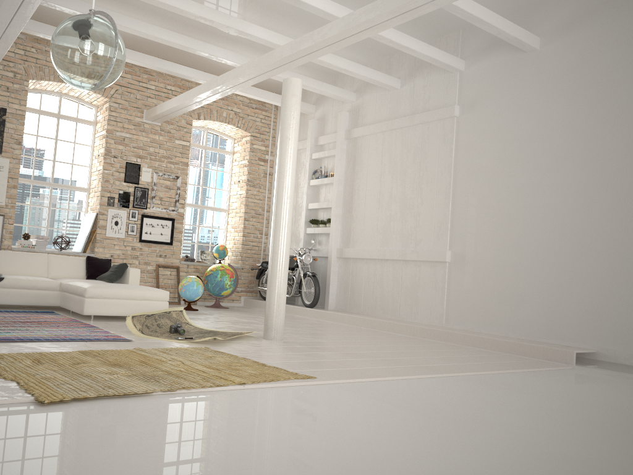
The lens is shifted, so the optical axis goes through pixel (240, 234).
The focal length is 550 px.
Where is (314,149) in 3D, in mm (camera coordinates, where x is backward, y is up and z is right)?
(-11160, 1727, 1494)

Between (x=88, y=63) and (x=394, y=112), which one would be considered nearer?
(x=88, y=63)

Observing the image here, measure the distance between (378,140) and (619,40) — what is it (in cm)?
384

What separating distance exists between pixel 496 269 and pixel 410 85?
3.47 metres

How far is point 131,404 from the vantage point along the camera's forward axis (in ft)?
10.2

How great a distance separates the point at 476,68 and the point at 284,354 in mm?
5651

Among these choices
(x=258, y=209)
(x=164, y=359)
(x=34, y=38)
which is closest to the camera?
(x=164, y=359)

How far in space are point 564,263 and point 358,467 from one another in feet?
19.2

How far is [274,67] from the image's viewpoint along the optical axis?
24.0ft

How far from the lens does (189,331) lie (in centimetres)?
651

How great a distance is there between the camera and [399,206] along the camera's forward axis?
9246 mm

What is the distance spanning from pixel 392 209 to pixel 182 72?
14.2ft

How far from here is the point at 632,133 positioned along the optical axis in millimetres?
6469

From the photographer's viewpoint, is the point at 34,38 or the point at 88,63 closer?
the point at 88,63

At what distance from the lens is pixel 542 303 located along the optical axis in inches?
281

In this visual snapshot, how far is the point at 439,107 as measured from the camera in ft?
28.7

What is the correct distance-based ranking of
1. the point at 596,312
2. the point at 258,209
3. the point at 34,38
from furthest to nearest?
the point at 258,209 → the point at 34,38 → the point at 596,312

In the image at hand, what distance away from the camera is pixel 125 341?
17.7ft

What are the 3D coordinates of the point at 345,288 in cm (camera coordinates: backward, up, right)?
(-1010, -99, 192)

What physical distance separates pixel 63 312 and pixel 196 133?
5.69 meters

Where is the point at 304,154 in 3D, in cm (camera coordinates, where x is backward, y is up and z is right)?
(-1149, 166, 133)

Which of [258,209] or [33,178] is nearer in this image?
[33,178]

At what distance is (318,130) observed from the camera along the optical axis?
36.7ft
